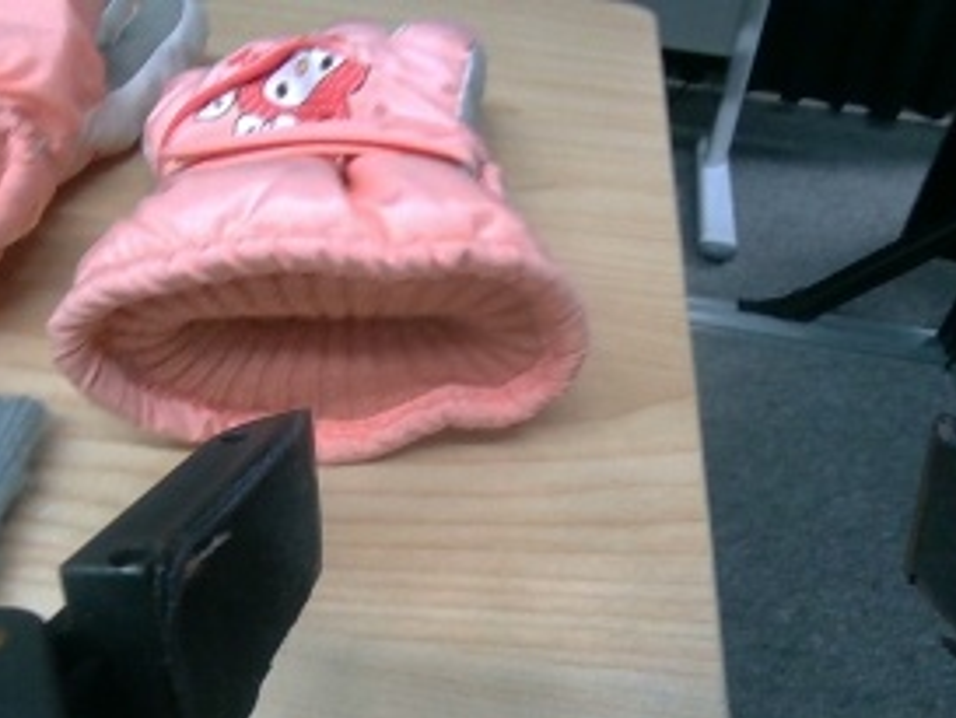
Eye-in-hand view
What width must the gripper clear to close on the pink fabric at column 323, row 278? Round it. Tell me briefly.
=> The pink fabric at column 323, row 278 has a width of 3 in.
